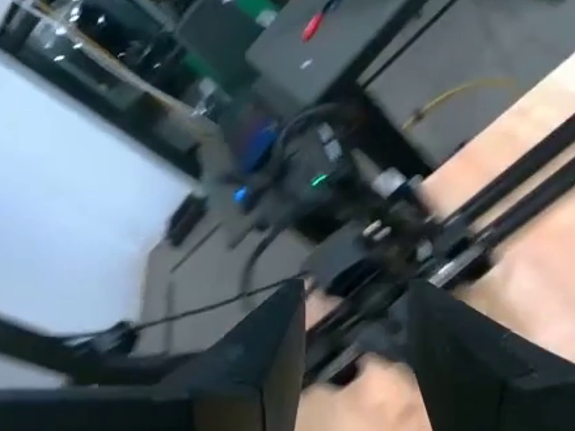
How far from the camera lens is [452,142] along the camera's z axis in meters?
1.922

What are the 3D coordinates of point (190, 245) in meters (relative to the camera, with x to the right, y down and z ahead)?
(-0.755, 0.238, 3.390)

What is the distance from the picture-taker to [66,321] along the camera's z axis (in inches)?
122.73

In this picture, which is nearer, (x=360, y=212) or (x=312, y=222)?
(x=312, y=222)

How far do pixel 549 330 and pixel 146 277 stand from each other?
11.563ft

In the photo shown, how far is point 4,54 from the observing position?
2.966 m

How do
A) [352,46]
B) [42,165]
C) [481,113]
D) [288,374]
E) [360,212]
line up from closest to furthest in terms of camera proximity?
[288,374], [360,212], [352,46], [481,113], [42,165]

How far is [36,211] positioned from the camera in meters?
3.104

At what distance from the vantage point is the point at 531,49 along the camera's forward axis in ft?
6.136

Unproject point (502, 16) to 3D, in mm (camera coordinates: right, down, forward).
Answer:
(1115, -1034, 2139)

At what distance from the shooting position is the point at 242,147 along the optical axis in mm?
1094

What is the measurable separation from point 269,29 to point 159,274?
270.9cm

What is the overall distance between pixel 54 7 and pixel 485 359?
141.26 inches

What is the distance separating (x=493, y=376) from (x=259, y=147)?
974mm

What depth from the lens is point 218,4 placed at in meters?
2.778

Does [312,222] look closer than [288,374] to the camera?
No

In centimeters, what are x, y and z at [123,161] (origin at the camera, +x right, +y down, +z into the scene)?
(-128.6, -42.2, 344.0)

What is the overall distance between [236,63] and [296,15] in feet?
5.942

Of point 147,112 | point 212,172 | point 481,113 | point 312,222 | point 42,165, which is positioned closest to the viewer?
point 312,222

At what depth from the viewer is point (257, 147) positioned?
3.362 feet

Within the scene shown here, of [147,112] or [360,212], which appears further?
[147,112]

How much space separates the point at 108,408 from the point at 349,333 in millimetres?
326

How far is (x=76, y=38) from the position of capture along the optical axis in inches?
118.05
